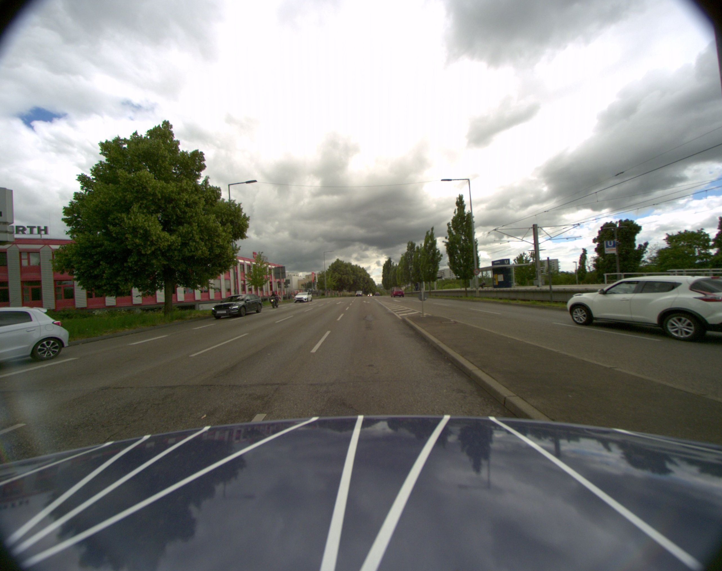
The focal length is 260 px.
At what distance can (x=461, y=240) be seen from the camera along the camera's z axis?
1008 inches

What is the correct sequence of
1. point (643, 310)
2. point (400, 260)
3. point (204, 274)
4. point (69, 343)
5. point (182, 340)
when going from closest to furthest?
point (643, 310) < point (69, 343) < point (182, 340) < point (204, 274) < point (400, 260)

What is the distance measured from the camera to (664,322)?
626cm

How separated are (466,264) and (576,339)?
19.0 meters

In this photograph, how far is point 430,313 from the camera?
14.5 meters

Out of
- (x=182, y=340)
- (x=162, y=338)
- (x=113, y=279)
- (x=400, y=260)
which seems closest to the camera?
(x=182, y=340)

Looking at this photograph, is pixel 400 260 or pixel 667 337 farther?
pixel 400 260

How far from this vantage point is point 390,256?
249 feet

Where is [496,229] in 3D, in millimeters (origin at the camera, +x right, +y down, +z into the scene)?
(13701, -5589, 25655)

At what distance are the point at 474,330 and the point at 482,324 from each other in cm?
223

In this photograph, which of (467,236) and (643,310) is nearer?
(643,310)

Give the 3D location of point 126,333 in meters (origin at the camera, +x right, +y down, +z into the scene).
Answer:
(-10.37, 2.12, 11.34)

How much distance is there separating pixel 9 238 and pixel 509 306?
3111 centimetres

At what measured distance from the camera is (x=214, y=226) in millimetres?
14817

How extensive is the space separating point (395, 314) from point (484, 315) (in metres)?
4.56

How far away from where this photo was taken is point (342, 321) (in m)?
12.5

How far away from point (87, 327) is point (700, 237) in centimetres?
9267

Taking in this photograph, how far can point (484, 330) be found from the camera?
29.3 feet

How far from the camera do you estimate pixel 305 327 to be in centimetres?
1097

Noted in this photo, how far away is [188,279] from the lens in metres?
17.0

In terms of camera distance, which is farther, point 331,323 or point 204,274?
point 204,274

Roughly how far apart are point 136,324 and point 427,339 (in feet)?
43.9

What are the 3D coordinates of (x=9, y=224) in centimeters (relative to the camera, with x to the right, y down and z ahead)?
(-2132, -369, 1563)
